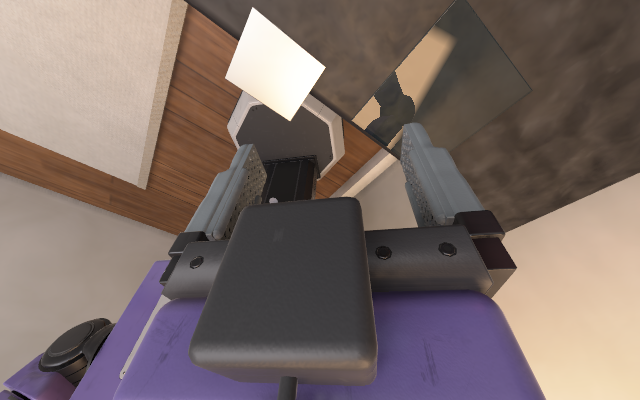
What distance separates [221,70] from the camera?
101.4 cm

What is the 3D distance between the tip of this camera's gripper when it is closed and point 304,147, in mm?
854

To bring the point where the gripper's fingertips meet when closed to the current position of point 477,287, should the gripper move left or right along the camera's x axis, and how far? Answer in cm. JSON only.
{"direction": "right", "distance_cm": 3.5}

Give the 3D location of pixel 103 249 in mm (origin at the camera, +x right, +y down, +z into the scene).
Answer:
(-1494, 342, 1586)

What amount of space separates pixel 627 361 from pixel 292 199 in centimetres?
81.6

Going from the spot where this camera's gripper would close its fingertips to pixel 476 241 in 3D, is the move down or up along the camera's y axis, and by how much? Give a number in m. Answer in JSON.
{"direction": "down", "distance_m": 0.046}

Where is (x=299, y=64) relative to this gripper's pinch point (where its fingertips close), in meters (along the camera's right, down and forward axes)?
(-0.031, -0.136, 0.130)

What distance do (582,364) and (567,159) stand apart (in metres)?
0.387

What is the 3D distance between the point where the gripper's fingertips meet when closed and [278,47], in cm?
19.8

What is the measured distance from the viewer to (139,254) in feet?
5.551

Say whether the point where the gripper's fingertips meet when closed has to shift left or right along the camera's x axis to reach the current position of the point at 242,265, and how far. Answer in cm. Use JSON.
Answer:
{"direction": "left", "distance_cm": 2.1}

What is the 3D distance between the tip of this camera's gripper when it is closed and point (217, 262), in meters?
0.103

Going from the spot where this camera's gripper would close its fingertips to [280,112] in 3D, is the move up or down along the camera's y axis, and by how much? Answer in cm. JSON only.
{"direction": "up", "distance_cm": 9.3}

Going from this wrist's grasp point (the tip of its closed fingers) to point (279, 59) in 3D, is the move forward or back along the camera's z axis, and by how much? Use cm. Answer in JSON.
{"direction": "forward", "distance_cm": 12.7}

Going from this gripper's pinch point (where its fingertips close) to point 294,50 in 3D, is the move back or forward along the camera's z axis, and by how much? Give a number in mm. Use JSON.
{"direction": "forward", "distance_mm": 120}

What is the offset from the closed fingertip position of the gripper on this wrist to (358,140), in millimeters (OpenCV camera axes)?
(200, -286, 1072)

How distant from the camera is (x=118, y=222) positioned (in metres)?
1.728

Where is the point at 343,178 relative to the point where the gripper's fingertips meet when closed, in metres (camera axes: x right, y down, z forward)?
(0.139, -0.100, 1.259)

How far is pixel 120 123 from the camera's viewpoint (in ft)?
3.940

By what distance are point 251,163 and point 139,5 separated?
1.182 meters
